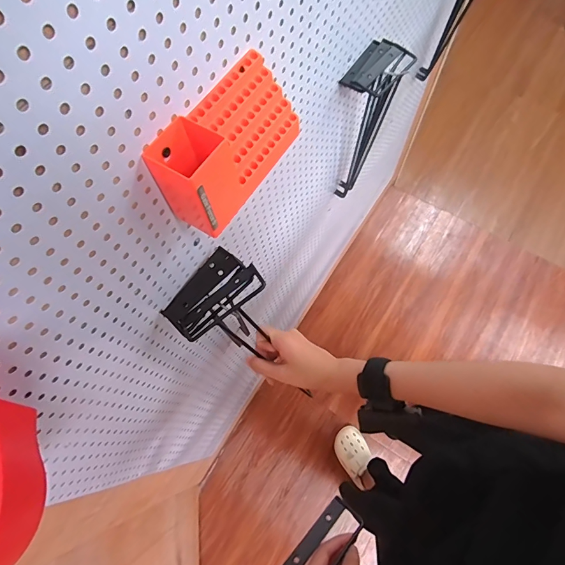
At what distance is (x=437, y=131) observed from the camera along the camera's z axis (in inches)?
74.08

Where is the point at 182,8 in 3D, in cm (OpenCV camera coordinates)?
(-6.2, -17.0, 23.5)

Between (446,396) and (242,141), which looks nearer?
(242,141)

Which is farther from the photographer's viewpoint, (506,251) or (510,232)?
(510,232)

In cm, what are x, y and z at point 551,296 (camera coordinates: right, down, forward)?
(101.1, 5.1, 142.1)

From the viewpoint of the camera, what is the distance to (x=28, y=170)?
0.662 feet

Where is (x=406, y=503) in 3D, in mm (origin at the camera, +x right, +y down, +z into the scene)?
(137, 245, 420)

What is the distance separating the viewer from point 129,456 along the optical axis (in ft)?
1.781

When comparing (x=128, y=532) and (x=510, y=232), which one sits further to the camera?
(x=510, y=232)

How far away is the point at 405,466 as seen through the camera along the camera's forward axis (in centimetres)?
119.3

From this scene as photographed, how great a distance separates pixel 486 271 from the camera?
4.827 feet

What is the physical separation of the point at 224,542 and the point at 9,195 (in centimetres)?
127.3

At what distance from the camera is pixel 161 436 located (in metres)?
0.641

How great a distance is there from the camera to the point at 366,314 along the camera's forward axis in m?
1.406

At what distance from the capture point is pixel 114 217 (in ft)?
0.916

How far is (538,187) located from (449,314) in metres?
1.026

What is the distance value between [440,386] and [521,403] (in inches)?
2.72

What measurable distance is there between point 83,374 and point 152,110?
0.236 meters

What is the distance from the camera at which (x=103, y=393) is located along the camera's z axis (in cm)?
39.3

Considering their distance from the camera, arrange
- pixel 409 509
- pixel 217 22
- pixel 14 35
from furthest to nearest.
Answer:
pixel 409 509 → pixel 217 22 → pixel 14 35

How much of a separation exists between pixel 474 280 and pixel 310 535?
131.8cm

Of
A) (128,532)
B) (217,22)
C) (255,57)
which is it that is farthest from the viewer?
(128,532)

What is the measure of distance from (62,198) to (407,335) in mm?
1313
